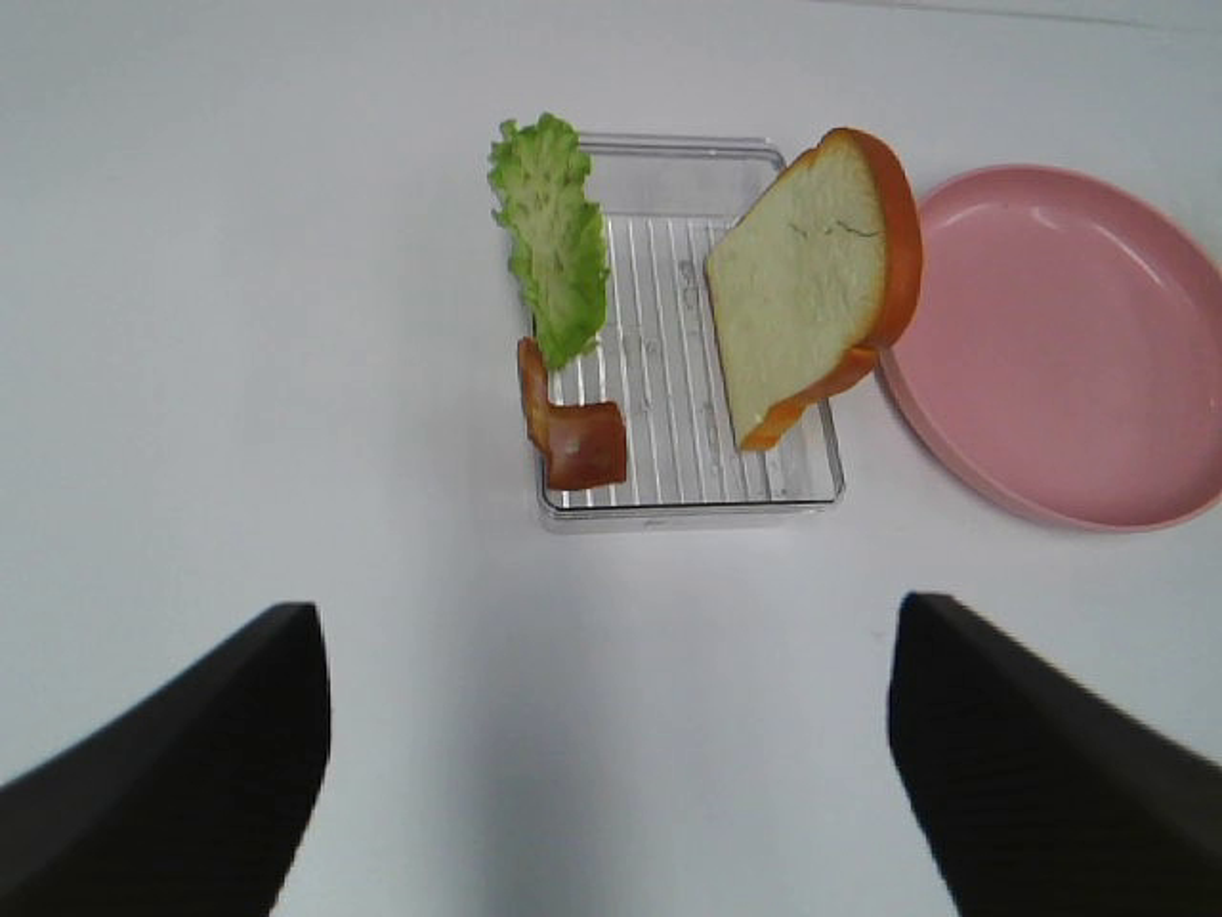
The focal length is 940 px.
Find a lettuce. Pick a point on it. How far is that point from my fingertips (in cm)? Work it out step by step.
Where the fingertips would meet: at (606, 664), depth ≈ 12.1 cm
Lettuce: at (541, 167), depth ≈ 42.7 cm
Forward = object depth - fingertip depth = 42.7 - 12.1 = 30.6 cm
Right of the fingertips ≈ -3.0 cm
Down from the fingertips ≈ -14.4 cm
Straight-line distance = √(forward² + right² + down²) = √(30.6² + (-3.0)² + (-14.4)²) = 34.0 cm
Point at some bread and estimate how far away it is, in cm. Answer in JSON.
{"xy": [816, 272], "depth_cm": 39.6}
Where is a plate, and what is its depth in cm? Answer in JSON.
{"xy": [1054, 367], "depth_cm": 50.6}
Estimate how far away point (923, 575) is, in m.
0.45
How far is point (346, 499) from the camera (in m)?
0.42
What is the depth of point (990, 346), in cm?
50.4
